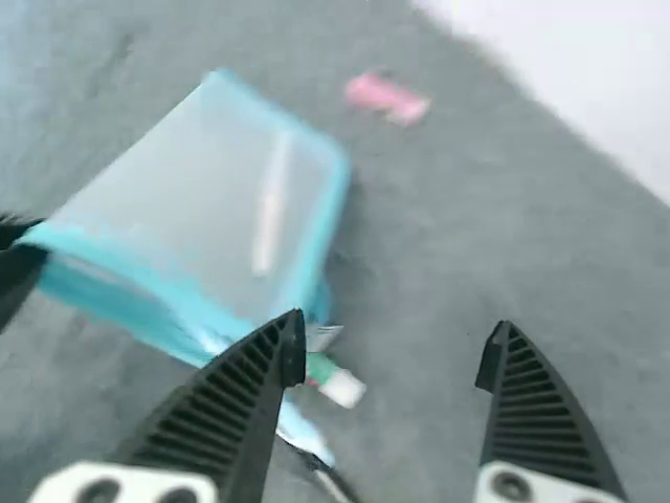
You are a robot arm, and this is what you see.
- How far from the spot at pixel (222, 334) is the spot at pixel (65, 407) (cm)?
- ~15.7cm
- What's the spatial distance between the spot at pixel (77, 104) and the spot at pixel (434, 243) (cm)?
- The distance is about 28.6cm.
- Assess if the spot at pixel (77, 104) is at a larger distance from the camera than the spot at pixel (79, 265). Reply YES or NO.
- YES
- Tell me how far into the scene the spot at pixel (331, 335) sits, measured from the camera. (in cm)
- Close to 33.4cm.
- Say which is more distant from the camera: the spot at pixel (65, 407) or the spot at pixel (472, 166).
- The spot at pixel (472, 166) is further away.
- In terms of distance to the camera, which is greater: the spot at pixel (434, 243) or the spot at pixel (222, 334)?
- The more distant is the spot at pixel (434, 243).
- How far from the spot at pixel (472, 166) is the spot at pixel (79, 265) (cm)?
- Looks like 29.6cm.
